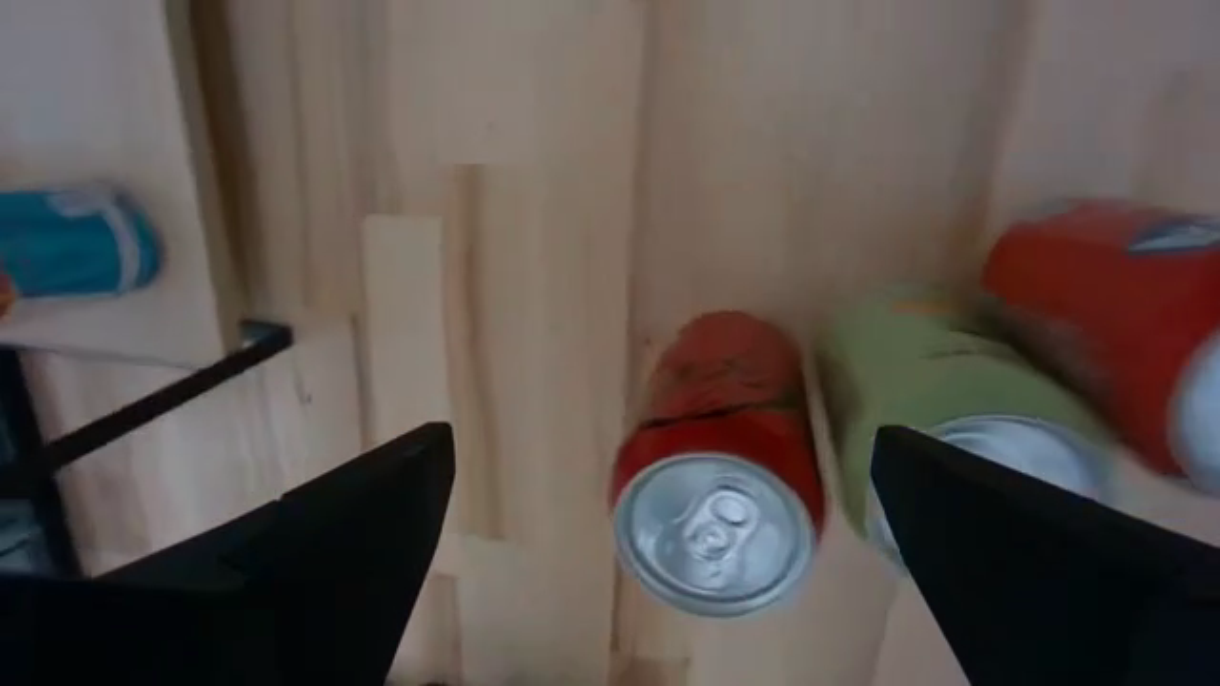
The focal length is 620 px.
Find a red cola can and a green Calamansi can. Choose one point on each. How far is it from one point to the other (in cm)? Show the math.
Red cola can: at (717, 502), depth ≈ 16.6 cm
Green Calamansi can: at (921, 370), depth ≈ 16.6 cm
Difference across the image ≈ 6.6 cm
Depth difference = 16.6 - 16.6 = 0.0 cm
Total distance = √(difference across the image² + depth difference²) = √(6.6² + 0.0²) = 6.6 cm
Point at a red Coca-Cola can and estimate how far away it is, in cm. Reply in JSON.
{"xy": [1102, 267], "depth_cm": 16.9}
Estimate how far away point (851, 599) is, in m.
0.31
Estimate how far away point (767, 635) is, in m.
0.32
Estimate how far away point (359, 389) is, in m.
0.33
